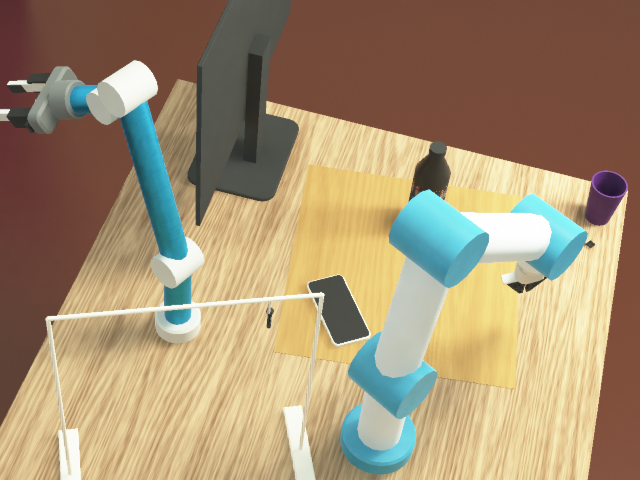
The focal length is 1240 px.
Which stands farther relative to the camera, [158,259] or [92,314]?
[158,259]

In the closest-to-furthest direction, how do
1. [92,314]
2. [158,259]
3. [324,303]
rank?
[92,314] → [158,259] → [324,303]

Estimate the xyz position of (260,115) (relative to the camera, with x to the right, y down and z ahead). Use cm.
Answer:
(-10.9, -22.7, 226.0)

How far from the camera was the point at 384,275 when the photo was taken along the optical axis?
2205 millimetres

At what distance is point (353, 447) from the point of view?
193.6cm

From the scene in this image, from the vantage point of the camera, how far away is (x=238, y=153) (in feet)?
7.72

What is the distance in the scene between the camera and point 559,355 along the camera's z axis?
6.975 ft

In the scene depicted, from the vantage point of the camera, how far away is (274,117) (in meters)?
2.42

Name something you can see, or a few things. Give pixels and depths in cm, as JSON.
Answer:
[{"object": "monitor", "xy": [236, 102], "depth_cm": 214.5}]

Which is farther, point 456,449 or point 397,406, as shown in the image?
point 456,449

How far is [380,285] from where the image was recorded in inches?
86.21

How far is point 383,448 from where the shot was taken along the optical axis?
6.337 ft

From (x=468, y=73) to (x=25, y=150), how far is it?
4.602ft

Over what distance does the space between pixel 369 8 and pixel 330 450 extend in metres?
2.42

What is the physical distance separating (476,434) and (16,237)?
1766mm

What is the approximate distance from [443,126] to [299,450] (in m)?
2.00

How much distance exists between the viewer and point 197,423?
1980mm

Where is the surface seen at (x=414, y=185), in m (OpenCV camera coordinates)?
(0.168, -0.097, 2.200)
